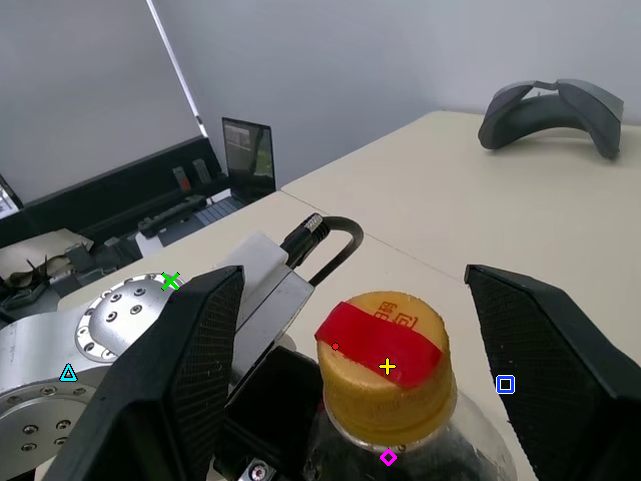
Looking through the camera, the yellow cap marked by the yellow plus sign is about 8.2 centimeters away.
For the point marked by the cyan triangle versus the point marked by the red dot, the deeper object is the point marked by the cyan triangle.
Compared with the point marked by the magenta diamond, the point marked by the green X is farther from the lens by 8.3 centimeters.
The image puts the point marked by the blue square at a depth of 8.2 centimeters.
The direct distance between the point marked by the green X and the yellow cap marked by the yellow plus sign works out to 12.3 centimeters.
